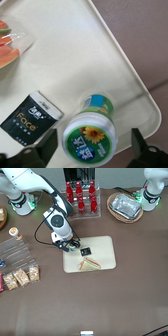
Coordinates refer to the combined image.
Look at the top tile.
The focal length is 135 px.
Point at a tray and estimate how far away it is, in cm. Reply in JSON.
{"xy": [78, 52], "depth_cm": 18.9}
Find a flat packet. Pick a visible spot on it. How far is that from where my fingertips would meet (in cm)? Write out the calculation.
Where the fingertips would meet: pixel (95, 130), depth ~ 15.5 cm
Flat packet: pixel (31, 117), depth ~ 18.9 cm
Forward = object depth - fingertip depth = 18.9 - 15.5 = 3.4 cm
Right of the fingertips ~ -9.3 cm
Down from the fingertips ~ -0.6 cm
Straight-line distance = sqrt(forward**2 + right**2 + down**2) = sqrt(3.4**2 + (-9.3)**2 + (-0.6)**2) = 9.9 cm
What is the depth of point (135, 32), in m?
0.180
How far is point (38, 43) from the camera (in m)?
0.189
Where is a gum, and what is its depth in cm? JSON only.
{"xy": [90, 138], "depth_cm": 13.1}
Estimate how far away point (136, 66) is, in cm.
19.1
